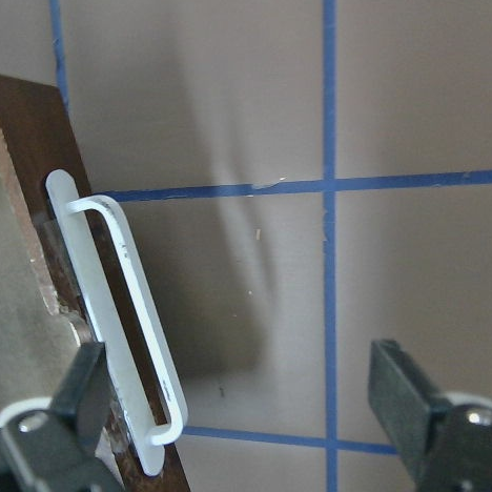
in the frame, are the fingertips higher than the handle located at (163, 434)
Yes.

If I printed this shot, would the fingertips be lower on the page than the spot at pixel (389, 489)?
No.

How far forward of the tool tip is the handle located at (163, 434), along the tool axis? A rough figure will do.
About 13 cm along the axis.

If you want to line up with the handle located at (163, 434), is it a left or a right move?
Looks like left.

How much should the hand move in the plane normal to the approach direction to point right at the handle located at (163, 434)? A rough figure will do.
Shift 4 cm left and 11 cm down.

